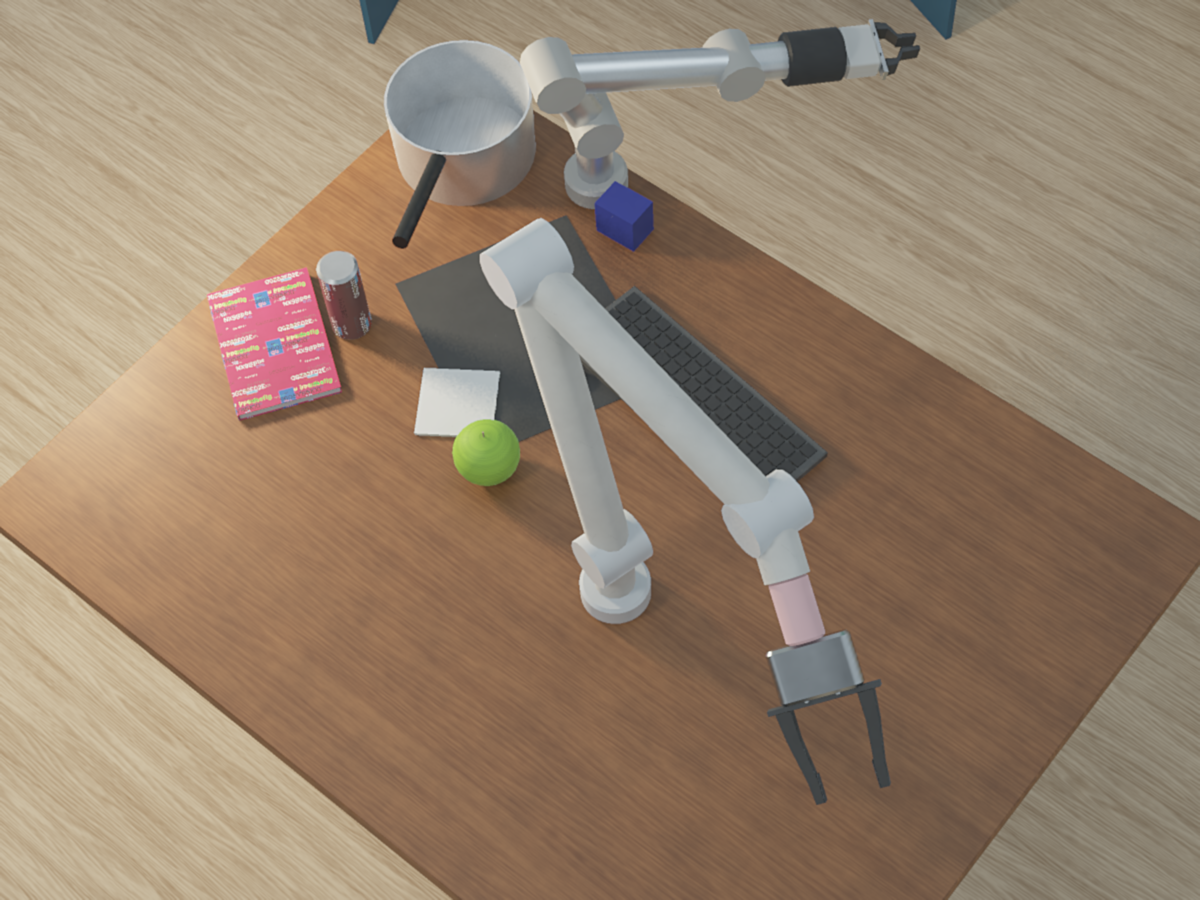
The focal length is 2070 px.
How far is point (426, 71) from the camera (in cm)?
287.8
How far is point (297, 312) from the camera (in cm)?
275.4
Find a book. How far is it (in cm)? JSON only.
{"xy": [273, 344], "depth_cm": 272.9}
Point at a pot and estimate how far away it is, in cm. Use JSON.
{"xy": [459, 118], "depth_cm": 292.4}
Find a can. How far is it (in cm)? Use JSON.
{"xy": [344, 295], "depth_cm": 265.3}
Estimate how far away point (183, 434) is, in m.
2.680
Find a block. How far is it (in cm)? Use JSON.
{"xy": [624, 216], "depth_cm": 275.2}
